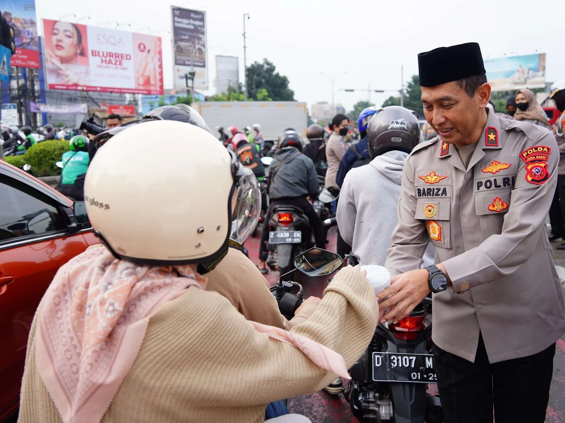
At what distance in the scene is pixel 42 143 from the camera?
12924 mm

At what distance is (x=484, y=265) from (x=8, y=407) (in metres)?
2.48

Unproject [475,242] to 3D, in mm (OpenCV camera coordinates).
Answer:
(766, 122, 1817)

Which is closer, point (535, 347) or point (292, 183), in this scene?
point (535, 347)

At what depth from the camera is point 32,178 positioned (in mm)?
2918

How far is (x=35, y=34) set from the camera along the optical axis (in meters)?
37.8

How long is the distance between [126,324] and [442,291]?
1.34 m

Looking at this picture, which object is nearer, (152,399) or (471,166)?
(152,399)

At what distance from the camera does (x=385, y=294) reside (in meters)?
1.69

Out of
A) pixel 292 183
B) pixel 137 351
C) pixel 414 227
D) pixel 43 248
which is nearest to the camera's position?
pixel 137 351

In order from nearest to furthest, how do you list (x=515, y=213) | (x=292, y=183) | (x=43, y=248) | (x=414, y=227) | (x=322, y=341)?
1. (x=322, y=341)
2. (x=515, y=213)
3. (x=414, y=227)
4. (x=43, y=248)
5. (x=292, y=183)

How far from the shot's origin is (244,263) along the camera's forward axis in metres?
1.50

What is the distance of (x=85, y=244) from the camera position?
3.03 metres

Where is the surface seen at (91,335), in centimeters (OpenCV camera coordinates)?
(-43, 28, 106)

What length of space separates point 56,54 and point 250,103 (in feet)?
74.1

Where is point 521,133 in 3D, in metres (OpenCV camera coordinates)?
(0.94, -0.31, 1.79)

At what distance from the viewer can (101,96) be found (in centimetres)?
5489

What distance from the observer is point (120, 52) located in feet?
138

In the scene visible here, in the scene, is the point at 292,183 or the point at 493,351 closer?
the point at 493,351

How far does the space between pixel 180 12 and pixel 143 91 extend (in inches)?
377

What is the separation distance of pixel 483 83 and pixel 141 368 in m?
1.63

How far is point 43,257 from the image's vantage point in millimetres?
2701

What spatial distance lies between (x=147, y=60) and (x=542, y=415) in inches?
1843
